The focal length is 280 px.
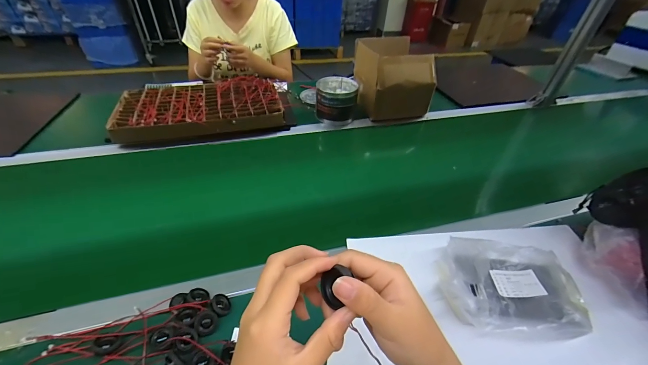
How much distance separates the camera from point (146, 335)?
0.391 metres

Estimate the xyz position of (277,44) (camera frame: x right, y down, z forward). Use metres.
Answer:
(-0.187, -0.552, 1.126)

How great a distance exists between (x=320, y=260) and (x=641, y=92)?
1.693m

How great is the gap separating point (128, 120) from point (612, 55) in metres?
2.081

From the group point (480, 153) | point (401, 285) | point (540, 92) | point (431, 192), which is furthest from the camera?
point (431, 192)

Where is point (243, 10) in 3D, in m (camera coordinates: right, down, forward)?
(-0.297, -0.634, 1.039)

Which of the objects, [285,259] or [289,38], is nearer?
[285,259]

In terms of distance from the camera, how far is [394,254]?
0.517 meters

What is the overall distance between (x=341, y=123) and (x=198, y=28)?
27.34 inches

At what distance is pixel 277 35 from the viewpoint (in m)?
1.109

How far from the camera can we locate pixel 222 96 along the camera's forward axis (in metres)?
0.854

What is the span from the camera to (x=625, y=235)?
0.464 meters

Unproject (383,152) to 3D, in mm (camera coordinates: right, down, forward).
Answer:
(208, -107, 991)

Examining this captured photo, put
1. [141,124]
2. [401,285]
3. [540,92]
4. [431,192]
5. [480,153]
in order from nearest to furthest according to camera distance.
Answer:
[401,285]
[141,124]
[540,92]
[480,153]
[431,192]

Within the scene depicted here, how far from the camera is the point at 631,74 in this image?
1191 millimetres

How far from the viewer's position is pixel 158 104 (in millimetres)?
794

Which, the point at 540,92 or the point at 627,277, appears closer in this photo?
the point at 627,277

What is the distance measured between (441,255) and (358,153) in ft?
1.769

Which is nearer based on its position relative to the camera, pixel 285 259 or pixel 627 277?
pixel 285 259

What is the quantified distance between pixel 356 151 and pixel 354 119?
0.434 ft

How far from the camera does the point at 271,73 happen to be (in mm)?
1100

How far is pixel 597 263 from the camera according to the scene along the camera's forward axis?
1.595 feet

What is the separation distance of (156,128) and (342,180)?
24.28 inches
